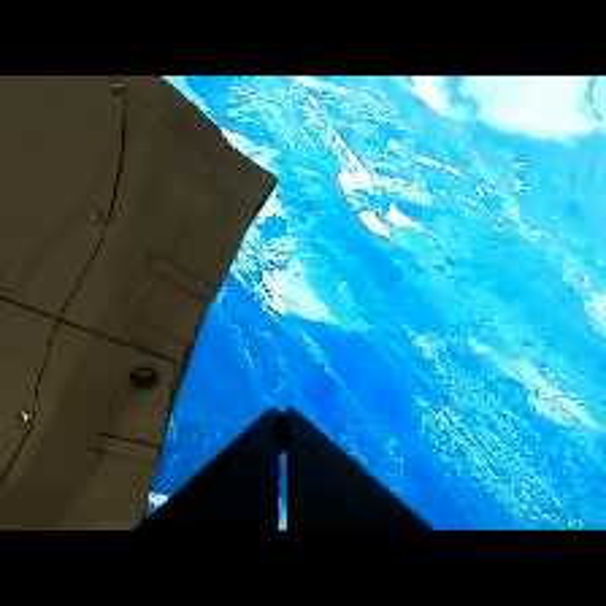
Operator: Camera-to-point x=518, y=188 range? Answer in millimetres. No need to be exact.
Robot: 457
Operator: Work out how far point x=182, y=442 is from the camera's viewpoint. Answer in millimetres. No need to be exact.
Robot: 474
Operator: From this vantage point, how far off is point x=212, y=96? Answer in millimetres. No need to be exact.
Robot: 473
